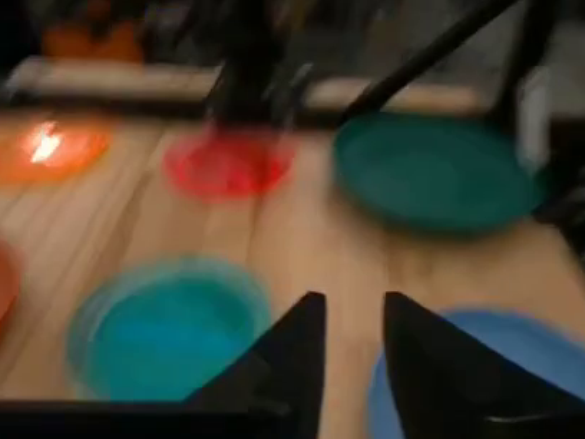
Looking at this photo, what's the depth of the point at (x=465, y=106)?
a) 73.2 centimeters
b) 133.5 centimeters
a) 73.2 centimeters

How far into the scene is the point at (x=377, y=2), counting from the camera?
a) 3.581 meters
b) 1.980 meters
a) 3.581 meters

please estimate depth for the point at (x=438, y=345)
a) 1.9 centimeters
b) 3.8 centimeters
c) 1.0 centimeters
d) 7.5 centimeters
d) 7.5 centimeters

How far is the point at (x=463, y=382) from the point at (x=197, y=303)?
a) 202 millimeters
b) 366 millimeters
b) 366 millimeters

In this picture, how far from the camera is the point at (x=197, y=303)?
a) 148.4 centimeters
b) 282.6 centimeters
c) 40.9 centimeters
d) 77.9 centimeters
c) 40.9 centimeters

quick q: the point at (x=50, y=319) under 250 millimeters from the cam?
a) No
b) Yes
a) No

